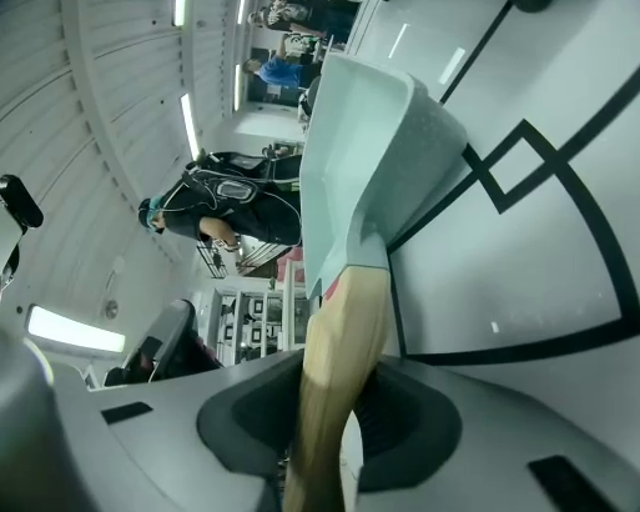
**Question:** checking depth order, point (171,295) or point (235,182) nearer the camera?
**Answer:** point (235,182)

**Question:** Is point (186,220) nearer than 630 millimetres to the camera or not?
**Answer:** no

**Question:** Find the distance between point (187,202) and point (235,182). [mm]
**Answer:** 281 millimetres

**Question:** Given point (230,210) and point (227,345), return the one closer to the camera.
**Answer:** point (230,210)

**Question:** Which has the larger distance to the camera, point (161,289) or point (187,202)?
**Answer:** point (161,289)

